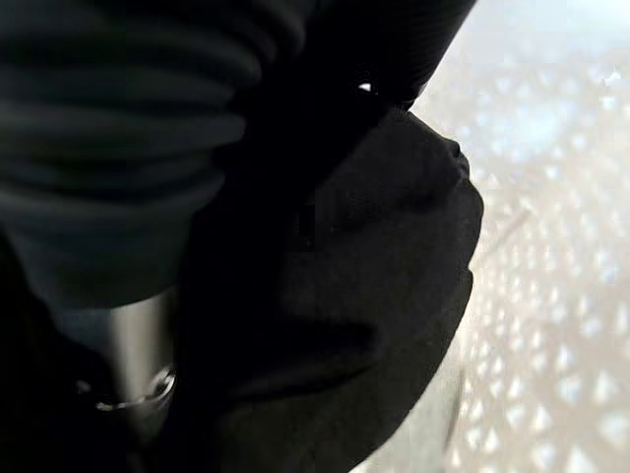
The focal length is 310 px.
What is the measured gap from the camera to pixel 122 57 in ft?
0.125

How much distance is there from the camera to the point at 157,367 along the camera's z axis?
6.9 centimetres

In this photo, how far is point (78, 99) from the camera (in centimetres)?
3.9

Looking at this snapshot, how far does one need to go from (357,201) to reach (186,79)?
5.0 cm

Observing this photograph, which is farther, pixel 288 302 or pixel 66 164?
pixel 288 302

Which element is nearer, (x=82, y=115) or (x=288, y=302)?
(x=82, y=115)

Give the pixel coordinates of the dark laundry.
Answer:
(394, 245)

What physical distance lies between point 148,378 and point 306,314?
0.039 metres

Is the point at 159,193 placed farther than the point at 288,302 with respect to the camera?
No

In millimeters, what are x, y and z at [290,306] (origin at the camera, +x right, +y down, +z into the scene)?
(-2, 14, 78)

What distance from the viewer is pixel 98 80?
38mm

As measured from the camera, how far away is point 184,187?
5.3 centimetres

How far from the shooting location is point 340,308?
82mm

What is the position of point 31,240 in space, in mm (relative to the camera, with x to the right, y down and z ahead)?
(-44, -2, 51)

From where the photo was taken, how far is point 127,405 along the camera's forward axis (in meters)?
0.069

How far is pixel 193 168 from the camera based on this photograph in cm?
5.3

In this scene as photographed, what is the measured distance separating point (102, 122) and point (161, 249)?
0.078 ft
